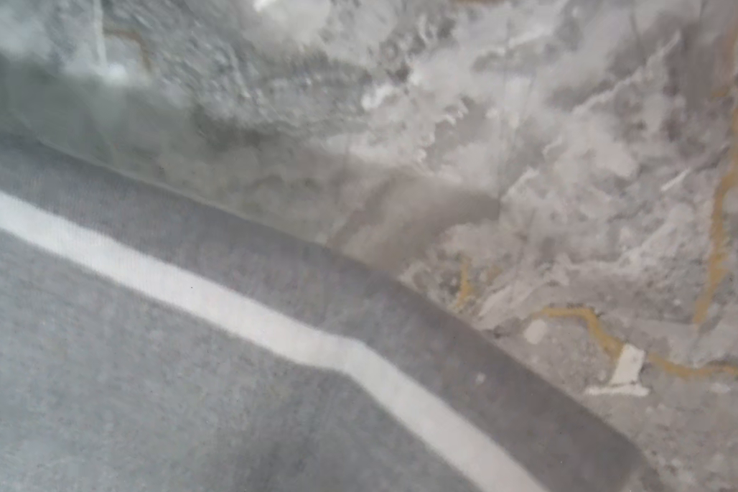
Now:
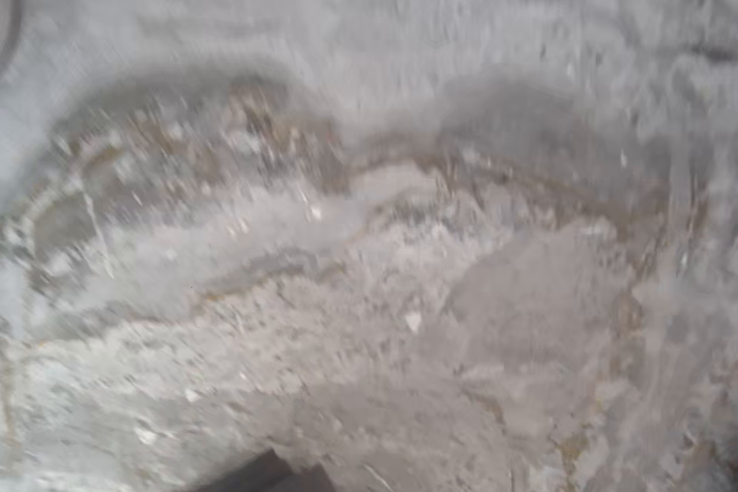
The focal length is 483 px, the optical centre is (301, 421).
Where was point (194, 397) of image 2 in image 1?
out of view
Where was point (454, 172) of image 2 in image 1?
out of view
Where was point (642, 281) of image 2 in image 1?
out of view
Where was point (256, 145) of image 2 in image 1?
out of view
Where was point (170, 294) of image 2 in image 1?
out of view
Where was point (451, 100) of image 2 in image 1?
out of view
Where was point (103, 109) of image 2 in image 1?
out of view
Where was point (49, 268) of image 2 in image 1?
out of view
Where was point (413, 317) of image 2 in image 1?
out of view
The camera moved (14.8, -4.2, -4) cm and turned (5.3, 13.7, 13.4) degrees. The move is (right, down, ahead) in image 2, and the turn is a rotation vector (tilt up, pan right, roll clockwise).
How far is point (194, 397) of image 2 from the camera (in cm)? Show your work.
In image 1: out of view, so can't triangulate
Estimated depth: about 16.1 cm
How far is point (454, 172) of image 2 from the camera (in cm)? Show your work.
In image 1: out of view, so can't triangulate
Estimated depth: about 16.4 cm
